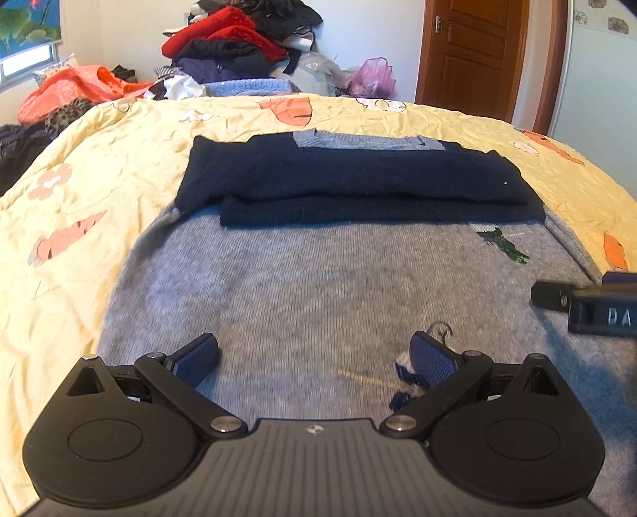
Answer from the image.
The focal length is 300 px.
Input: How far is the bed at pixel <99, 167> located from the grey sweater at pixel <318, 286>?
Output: ~36 cm
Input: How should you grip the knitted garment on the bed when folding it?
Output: Pinch the fabric gently by its edge and lift it slowly so the knit doesn't snag or stretch.
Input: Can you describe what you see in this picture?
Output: A grey and dark navy knitted garment lies partly folded on a yellow patterned bed cover, with my black gripper in front, piles of clothes behind the bed and a brown door in the background.
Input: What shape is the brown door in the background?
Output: It is a tall rectangle.
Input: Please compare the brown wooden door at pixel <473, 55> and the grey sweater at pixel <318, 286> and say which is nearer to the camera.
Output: the grey sweater
